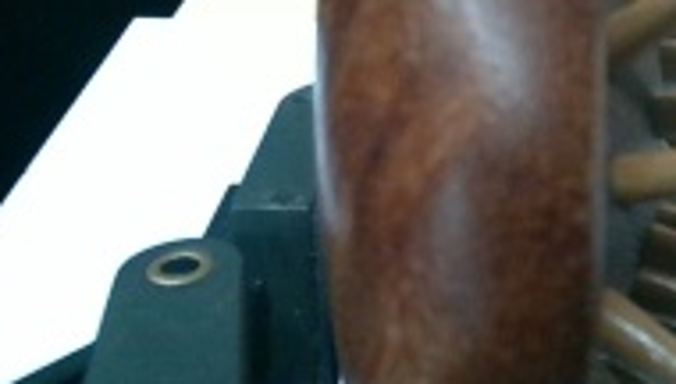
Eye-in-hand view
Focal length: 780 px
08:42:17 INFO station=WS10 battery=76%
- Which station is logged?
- WS10
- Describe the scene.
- A glossy brown wooden object with pale wooden pegs on its right side fills much of the close-up view. Dark green gripper-like parts are at the lower left, one with a metal-ringed hole. Behind them is a bright white area, with black in the upper left corner.
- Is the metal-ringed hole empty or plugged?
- It looks empty.
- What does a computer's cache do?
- It keeps frequently used data close at hand so it can be reached faster.
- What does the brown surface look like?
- It is glossy, with mottled darker and lighter reddish-brown streaks like wood grain.
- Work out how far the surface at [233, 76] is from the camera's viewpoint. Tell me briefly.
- That's 44 cm.
